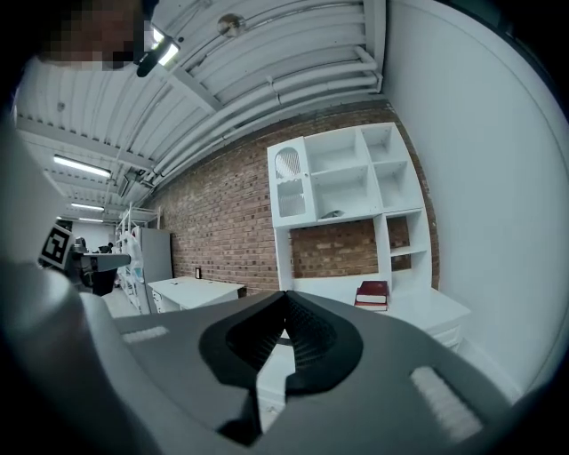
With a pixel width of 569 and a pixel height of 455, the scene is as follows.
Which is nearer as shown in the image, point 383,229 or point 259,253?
point 383,229

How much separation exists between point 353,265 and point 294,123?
5.057 feet

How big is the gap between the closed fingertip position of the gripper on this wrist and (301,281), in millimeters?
1052

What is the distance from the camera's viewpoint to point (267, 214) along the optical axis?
4.266 ft

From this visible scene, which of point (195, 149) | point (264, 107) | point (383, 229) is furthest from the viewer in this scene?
point (195, 149)

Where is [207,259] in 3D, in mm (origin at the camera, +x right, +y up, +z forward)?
(-1011, -443, 1557)

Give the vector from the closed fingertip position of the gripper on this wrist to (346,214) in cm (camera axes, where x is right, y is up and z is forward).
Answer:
(37.7, 11.5, 68.3)

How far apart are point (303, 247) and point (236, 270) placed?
79.7 cm

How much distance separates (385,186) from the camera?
0.894 metres

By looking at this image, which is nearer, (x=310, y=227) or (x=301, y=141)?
(x=301, y=141)

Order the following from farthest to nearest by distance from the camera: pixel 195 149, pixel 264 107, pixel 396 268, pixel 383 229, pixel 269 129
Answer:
pixel 195 149 → pixel 269 129 → pixel 264 107 → pixel 396 268 → pixel 383 229

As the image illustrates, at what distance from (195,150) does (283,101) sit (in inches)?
53.23

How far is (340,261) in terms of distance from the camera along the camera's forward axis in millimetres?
1037

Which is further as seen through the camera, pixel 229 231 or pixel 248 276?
pixel 229 231

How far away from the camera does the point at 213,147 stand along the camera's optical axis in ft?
5.514

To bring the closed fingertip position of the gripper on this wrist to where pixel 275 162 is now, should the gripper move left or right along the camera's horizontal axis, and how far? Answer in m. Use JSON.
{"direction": "left", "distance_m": 0.077}

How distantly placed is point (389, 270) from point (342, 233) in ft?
1.536

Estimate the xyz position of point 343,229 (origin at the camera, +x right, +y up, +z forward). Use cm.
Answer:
(46.8, -4.2, 105.1)

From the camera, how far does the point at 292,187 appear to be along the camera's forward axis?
2.921 ft

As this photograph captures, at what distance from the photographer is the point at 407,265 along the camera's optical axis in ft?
2.763

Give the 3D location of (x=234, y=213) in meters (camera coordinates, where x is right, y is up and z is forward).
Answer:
(-0.584, 0.123, 1.450)

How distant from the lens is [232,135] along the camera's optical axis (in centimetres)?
144.2

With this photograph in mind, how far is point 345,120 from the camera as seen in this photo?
109.2cm

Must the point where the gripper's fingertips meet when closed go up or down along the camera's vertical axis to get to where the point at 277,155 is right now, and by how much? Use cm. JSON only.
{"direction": "up", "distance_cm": 58.0}

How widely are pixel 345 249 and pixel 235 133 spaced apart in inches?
69.91

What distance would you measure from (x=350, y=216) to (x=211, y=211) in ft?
5.238

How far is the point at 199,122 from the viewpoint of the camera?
4.714ft
